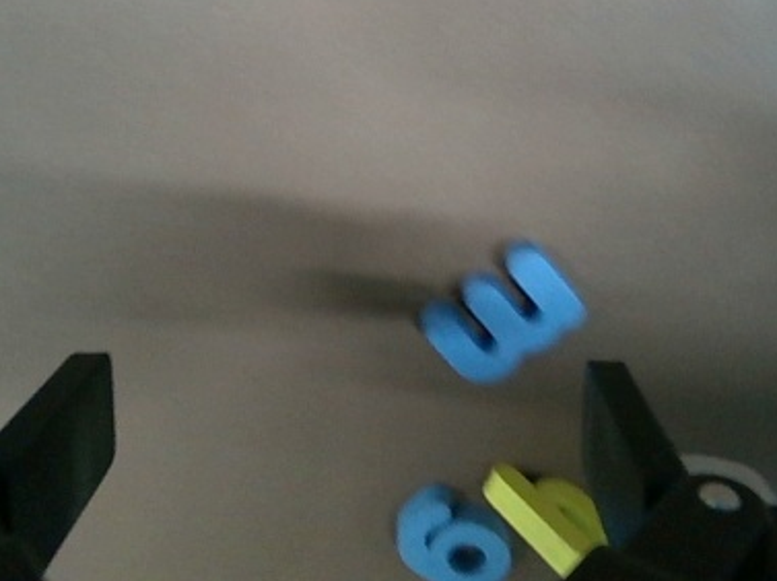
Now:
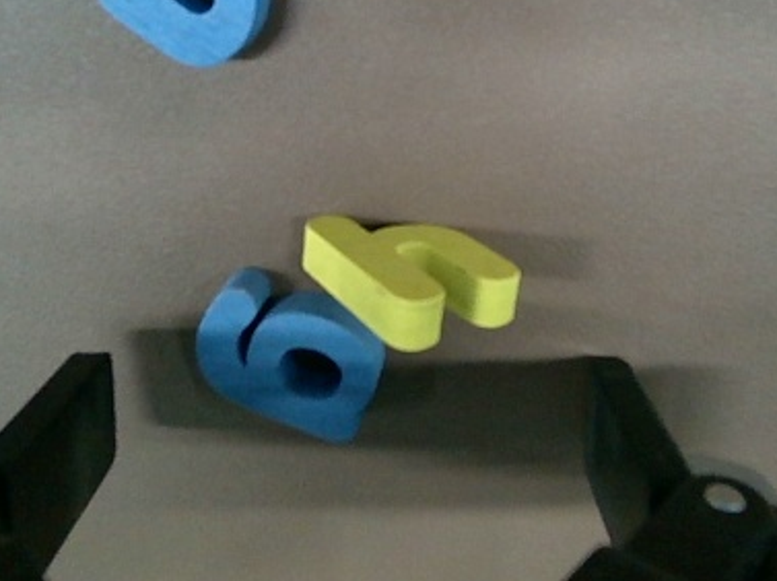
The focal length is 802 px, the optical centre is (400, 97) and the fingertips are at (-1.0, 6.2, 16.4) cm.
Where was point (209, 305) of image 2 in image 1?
[406, 502]
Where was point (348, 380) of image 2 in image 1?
[490, 566]
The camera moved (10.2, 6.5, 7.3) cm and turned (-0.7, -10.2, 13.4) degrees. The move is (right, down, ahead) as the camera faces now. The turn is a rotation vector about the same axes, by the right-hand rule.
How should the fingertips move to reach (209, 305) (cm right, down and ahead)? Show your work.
In image 1: (406, 502)
Lens distortion: small
Without the rotation = (406, 502) rotated by (0.7, 10.2, -13.4) degrees = (644, 471)
Parallax in x = 644 - 209 = 435 px
Pixels from centre = 644 - 400 = 244 px
Depth = (focal length * move right - pixels from centre * move ahead) / parallax = (802 * 10.2 - 244 * 7.3) / 435 = (8180.4 - 1781.2) / 435 = 6399.2 / 435 = 14.7 cm
Right of the camera = (x - centre x) * depth / focal length = (209 - 400) * 14.7 / 802 = -3.5 cm
Down from the camera = (y - centre y) * depth / focal length = (305 - 97) * 14.7 / 802 = 3.8 cm
Offset = (right, down, depth) - fingertips = (-3.5, 3.8, 14.7) - (-1.0, 6.2, 16.4) = (-2.5, -2.4, -1.7) cm
Between the fingers? no
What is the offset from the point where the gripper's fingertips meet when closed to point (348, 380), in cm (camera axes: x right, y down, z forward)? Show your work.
In image 1: (490, 566)
Lens distortion: small
Without the rotation = (490, 566) rotated by (0.7, 10.2, -13.4) degrees = (749, 524)
Parallax in x = 749 - 348 = 401 px
Pixels from centre = 749 - 400 = 349 px
Depth = (focal length * move right - pixels from centre * move ahead) / parallax = (802 * 10.2 - 349 * 7.3) / 401 = (8180.4 - 2547.7) / 401 = 5632.7 / 401 = 14.0 cm
Right of the camera = (x - centre x) * depth / focal length = (348 - 400) * 14.0 / 802 = -0.9 cm
Down from the camera = (y - centre y) * depth / focal length = (380 - 97) * 14.0 / 802 = 4.9 cm
Offset = (right, down, depth) - fingertips = (-0.9, 4.9, 14.0) - (-1.0, 6.2, 16.4) = (0.1, -1.3, -2.4) cm
Between the fingers? maybe
